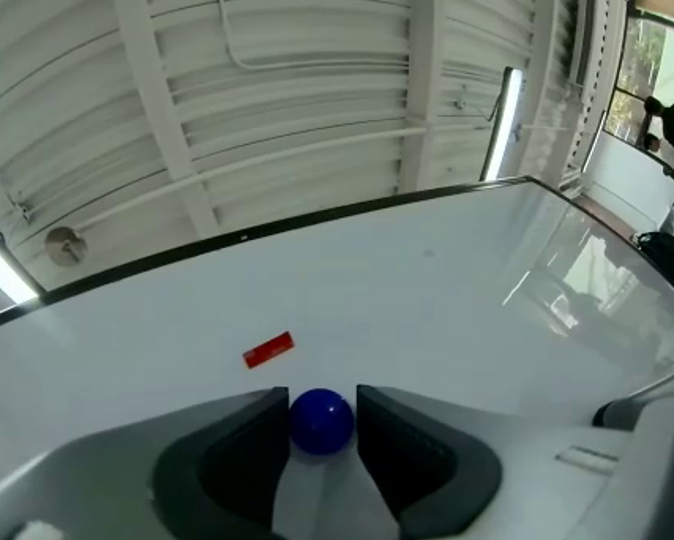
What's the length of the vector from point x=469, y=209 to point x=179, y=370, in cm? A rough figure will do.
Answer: approx 29 cm
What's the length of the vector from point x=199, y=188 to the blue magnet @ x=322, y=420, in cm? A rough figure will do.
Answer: approx 134 cm
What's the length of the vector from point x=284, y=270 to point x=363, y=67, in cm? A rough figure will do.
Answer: approx 154 cm
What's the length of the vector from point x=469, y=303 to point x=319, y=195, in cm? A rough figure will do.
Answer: approx 154 cm
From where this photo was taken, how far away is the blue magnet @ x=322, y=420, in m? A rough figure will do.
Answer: Maybe 0.09 m.
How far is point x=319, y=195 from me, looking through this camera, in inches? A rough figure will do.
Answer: I'd say 62 in.
